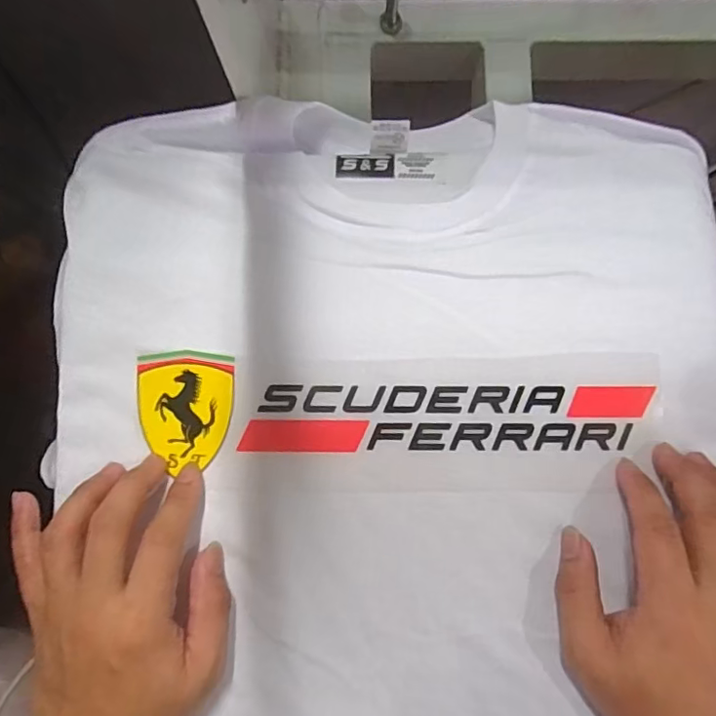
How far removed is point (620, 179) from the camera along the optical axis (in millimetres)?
353

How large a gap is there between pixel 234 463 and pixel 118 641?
0.10 meters

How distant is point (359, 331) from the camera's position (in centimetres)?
32.9

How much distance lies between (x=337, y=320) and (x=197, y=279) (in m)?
0.09

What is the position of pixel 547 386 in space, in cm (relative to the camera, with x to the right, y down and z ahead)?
(11.4, 1.7, 32.8)

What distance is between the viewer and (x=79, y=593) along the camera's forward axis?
0.27m

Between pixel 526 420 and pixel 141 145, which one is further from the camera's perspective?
pixel 141 145

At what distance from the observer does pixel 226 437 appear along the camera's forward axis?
1.068 feet

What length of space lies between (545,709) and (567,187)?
314 millimetres

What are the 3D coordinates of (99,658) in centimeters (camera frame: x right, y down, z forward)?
(-12.5, 14.6, 26.3)

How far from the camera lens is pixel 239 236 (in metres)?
0.34

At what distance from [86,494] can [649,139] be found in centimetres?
41.4

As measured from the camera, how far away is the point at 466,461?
0.32 metres

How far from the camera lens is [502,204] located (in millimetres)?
348

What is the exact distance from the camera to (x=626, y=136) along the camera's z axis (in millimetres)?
362

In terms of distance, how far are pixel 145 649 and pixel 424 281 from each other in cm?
24.9

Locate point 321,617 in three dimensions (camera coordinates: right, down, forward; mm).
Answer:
(-21, 151, 317)

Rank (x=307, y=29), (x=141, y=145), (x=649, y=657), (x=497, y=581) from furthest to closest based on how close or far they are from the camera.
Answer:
(x=307, y=29)
(x=141, y=145)
(x=497, y=581)
(x=649, y=657)

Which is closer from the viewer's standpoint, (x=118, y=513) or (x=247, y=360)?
(x=118, y=513)

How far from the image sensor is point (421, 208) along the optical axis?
1.144 feet

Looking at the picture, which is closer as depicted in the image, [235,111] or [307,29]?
[235,111]

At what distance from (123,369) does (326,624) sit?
194mm

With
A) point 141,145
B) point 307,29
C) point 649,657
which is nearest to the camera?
point 649,657
